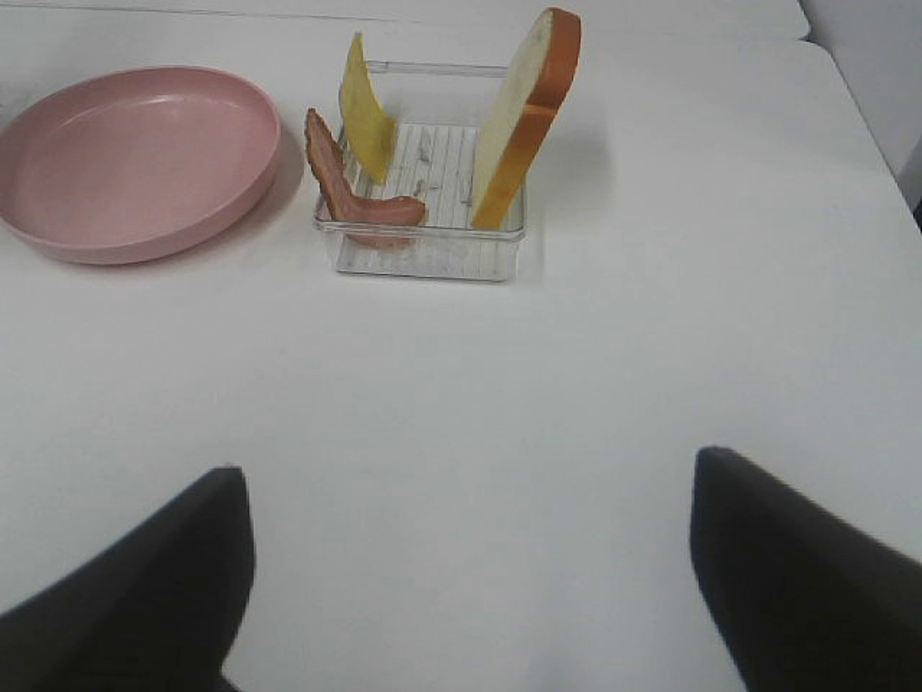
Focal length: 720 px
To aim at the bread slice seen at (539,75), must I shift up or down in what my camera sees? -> up
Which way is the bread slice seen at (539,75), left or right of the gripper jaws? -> right
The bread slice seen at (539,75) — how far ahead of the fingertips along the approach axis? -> 34.3cm
